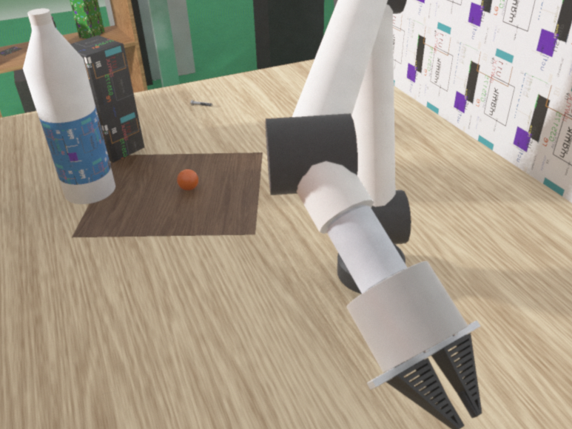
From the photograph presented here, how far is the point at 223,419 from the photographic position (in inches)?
23.50

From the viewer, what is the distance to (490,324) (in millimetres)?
695

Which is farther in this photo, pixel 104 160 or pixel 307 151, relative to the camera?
pixel 104 160

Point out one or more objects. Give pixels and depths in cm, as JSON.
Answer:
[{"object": "ball", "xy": [187, 180], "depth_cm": 93.8}, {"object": "bottle", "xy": [67, 112], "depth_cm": 84.0}, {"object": "box", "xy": [112, 95], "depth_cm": 98.8}]

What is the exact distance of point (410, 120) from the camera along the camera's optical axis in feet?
3.792

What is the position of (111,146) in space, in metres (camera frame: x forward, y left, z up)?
(1.029, 0.330, 0.128)

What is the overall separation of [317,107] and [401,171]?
52.5 cm

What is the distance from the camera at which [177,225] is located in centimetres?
88.0

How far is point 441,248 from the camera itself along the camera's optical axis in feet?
2.685

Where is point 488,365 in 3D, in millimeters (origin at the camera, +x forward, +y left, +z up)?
(644, -240, -179)

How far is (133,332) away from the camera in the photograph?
27.60 inches

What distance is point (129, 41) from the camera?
220.4 cm

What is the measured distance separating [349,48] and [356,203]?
181 millimetres

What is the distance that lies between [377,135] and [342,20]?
153 mm

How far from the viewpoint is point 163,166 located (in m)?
1.033

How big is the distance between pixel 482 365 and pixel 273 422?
25.6 cm

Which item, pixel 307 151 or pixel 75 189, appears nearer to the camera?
pixel 307 151
